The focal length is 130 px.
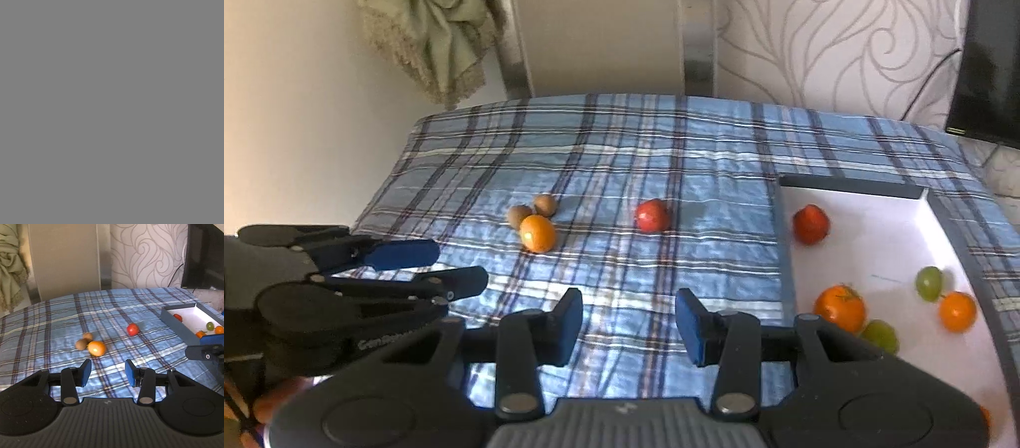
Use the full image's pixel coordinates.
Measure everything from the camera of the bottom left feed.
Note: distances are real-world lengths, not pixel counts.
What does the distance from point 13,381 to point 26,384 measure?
21.8 cm

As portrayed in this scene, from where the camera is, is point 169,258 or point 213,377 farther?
point 169,258

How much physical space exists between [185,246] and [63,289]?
71.7 cm

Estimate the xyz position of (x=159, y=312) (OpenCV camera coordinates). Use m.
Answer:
(0.162, -0.078, 0.411)

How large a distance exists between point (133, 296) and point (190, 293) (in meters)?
0.35

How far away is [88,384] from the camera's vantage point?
0.22 m

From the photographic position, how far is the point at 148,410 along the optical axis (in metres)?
0.05

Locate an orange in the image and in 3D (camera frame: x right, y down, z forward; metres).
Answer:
(96, 348), at (-0.030, 0.025, 0.258)

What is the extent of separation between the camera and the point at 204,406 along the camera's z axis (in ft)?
0.15

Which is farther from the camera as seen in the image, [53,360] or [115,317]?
[115,317]

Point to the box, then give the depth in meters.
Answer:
[177,326], 0.302 meters

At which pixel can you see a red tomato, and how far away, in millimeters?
(133,329), 308 millimeters

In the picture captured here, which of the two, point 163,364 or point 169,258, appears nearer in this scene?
point 163,364

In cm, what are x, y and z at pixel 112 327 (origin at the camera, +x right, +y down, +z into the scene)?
(0.1, -2.4, 34.8)

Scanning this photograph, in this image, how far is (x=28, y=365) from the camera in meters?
0.24

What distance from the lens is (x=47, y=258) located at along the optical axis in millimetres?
413

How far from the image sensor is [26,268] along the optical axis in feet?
1.29

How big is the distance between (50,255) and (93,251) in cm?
18.4

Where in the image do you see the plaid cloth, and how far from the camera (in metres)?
[43,327], 0.349 metres

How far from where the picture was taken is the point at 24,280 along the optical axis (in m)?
0.40

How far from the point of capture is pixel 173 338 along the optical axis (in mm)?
309
